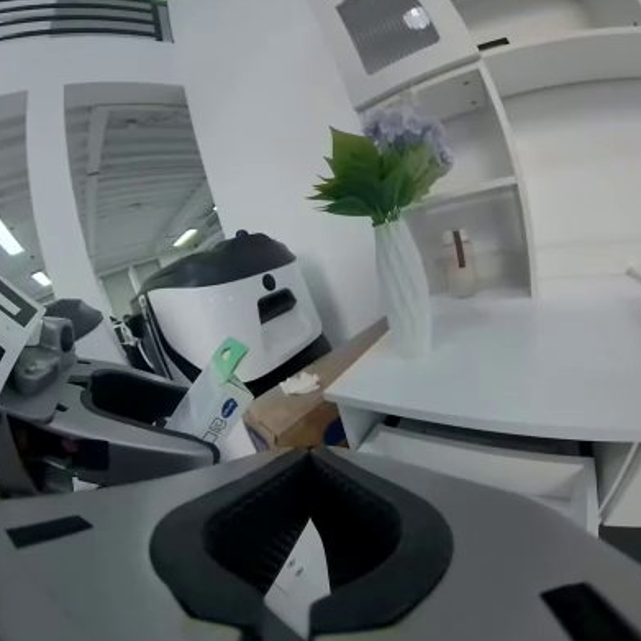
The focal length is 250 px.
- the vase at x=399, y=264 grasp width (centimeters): 6.7
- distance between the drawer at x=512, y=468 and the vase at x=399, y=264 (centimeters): 33.3
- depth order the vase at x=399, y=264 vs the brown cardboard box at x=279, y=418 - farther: brown cardboard box
